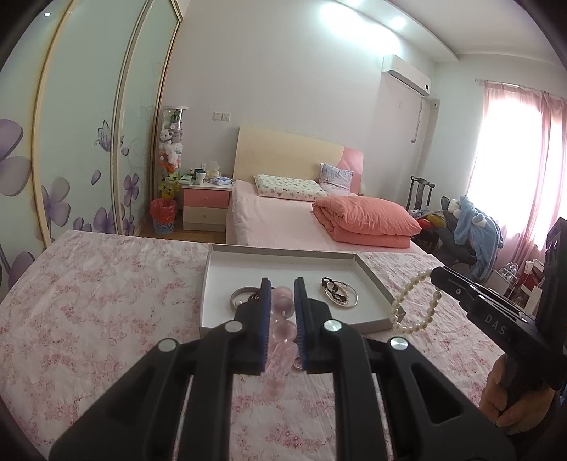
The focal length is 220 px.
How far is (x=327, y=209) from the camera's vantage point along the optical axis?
153.7 centimetres

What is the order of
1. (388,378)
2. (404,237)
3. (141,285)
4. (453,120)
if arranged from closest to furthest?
1. (388,378)
2. (141,285)
3. (404,237)
4. (453,120)

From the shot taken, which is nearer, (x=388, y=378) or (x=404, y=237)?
(x=388, y=378)

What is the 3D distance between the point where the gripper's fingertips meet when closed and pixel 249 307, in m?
0.043

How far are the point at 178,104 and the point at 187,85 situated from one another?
0.733 feet

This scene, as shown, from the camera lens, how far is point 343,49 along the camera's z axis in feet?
5.986

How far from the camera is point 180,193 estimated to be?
6.337ft

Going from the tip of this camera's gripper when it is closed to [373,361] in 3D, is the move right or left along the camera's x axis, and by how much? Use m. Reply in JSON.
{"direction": "right", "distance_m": 0.032}

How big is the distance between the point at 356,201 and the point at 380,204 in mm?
186

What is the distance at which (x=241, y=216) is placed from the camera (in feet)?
4.708

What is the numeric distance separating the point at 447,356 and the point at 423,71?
3621 mm

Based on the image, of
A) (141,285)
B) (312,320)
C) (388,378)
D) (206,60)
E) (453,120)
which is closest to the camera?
(388,378)

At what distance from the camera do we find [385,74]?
205.0 cm

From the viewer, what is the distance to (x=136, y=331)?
0.734 ft

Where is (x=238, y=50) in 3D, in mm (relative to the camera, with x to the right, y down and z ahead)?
(-459, -1857, 1635)

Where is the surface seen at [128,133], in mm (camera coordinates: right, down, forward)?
(-1162, -733, 1211)

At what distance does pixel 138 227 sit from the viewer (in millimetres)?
1720

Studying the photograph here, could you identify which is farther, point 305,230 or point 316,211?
point 316,211

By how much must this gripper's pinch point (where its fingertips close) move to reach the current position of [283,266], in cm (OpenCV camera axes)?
(0.2, 3.7, 31.2)

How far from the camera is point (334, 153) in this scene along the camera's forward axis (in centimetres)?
231.6

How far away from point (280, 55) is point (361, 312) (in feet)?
8.046

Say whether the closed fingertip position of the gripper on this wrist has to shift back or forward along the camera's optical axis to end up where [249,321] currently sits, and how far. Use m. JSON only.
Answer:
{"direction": "back", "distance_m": 0.050}

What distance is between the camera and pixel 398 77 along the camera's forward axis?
6.567 ft

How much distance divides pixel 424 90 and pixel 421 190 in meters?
1.480

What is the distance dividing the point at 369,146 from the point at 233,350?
112.89 inches

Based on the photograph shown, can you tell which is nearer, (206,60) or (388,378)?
(388,378)

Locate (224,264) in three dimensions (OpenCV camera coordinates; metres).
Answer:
(-0.114, 0.063, 0.410)
